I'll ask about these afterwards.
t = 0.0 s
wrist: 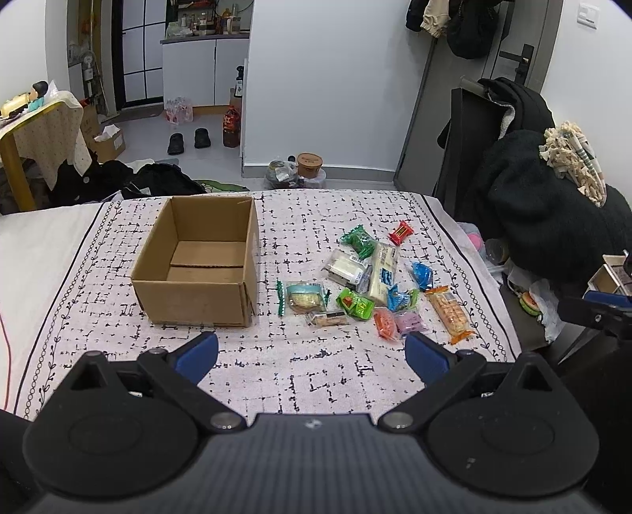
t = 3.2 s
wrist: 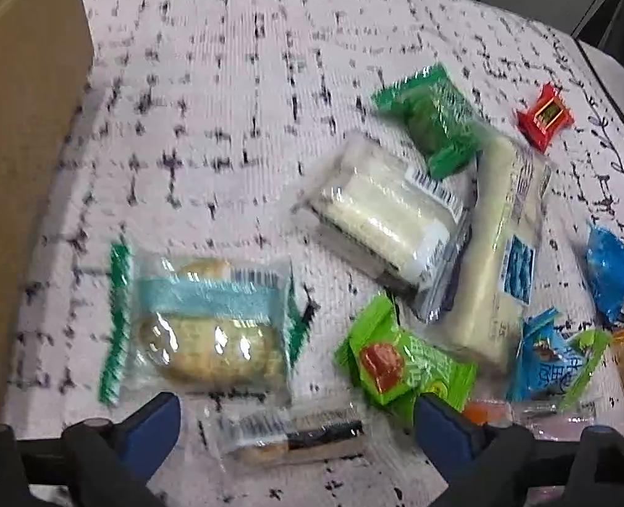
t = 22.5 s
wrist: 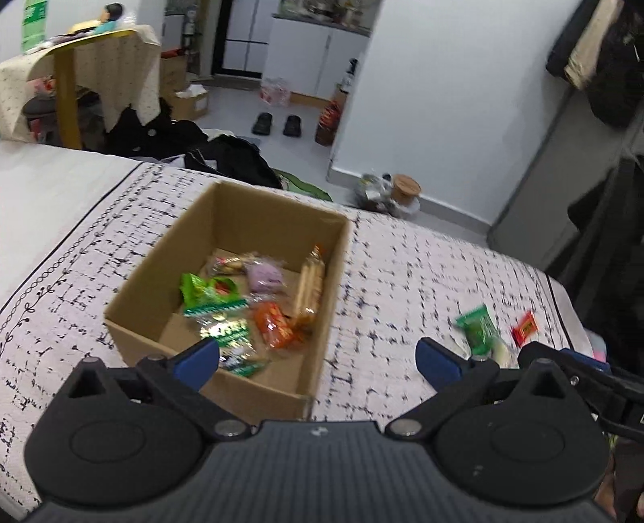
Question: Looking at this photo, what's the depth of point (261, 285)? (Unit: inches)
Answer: around 12.0in

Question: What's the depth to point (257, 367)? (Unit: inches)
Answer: around 10.2in

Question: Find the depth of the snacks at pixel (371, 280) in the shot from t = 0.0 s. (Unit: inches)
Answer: around 18.9in

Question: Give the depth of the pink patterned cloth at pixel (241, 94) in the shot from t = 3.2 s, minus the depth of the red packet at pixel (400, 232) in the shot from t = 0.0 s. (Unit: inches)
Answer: -13.2in

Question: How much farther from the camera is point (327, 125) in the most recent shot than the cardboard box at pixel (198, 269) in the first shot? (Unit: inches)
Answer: 43.9in

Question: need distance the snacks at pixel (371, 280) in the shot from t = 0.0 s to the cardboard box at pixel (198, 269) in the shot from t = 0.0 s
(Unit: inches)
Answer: around 11.6in

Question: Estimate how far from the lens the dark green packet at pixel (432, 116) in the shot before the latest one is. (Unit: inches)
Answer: around 9.2in

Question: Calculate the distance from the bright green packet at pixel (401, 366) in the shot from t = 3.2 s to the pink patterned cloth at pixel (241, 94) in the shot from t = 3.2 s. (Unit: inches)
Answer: around 6.7in

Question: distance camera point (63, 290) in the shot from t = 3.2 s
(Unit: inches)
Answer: around 6.7in

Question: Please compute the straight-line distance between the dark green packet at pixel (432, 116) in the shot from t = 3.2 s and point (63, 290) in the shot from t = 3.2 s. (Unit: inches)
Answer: around 7.9in

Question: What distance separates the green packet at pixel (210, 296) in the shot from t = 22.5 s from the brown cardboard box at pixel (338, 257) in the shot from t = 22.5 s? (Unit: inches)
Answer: around 5.2in

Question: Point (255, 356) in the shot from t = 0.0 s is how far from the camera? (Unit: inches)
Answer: around 14.4in

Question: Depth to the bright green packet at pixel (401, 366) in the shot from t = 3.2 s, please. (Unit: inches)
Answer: around 6.5in

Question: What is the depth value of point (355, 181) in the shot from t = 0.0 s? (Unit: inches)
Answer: around 66.8in

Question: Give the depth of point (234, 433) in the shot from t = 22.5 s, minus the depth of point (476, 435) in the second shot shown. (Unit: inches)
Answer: -1.6in

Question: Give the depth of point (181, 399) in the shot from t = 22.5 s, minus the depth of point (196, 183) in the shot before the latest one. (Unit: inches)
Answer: -5.7in

